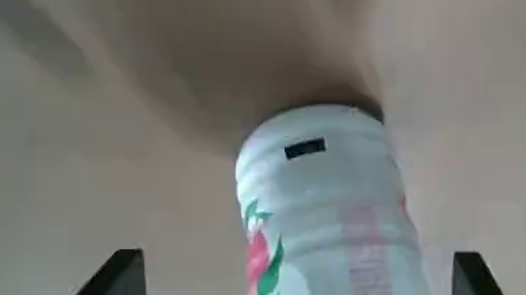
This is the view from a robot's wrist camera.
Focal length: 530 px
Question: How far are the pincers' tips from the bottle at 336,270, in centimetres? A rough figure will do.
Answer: 1cm.

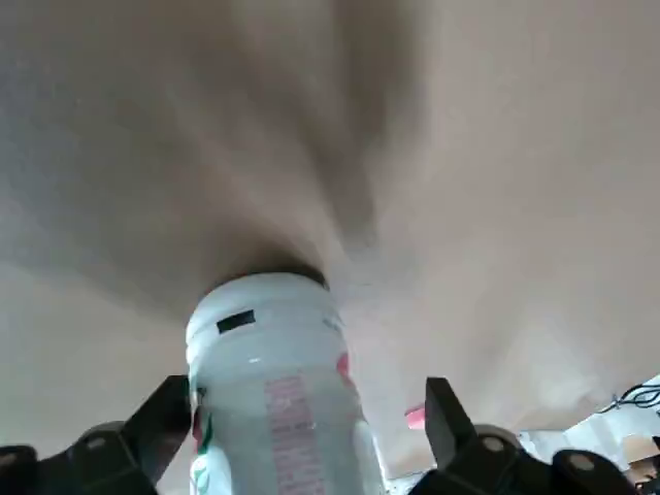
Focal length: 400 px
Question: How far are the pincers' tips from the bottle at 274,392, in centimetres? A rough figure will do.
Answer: 3cm.

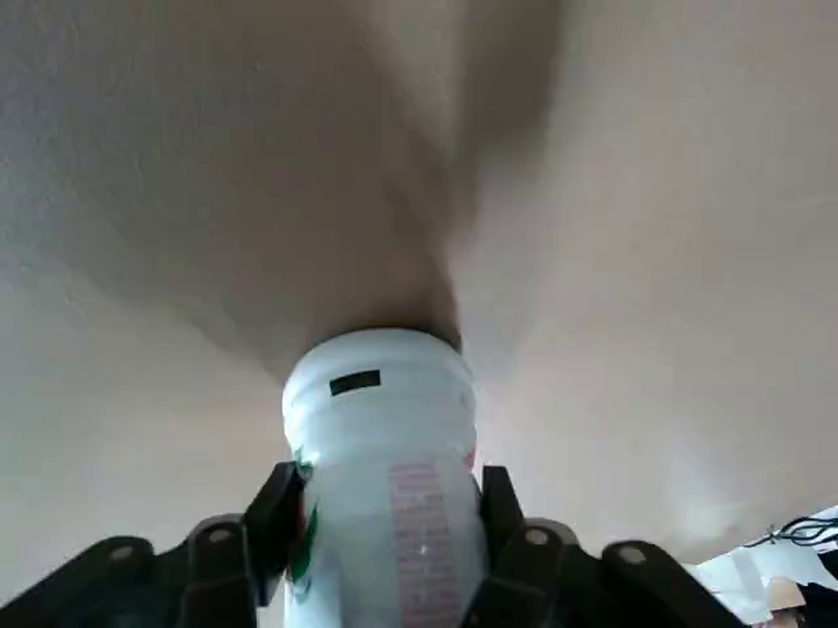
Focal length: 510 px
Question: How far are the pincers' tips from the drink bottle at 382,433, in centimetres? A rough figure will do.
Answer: 3cm.

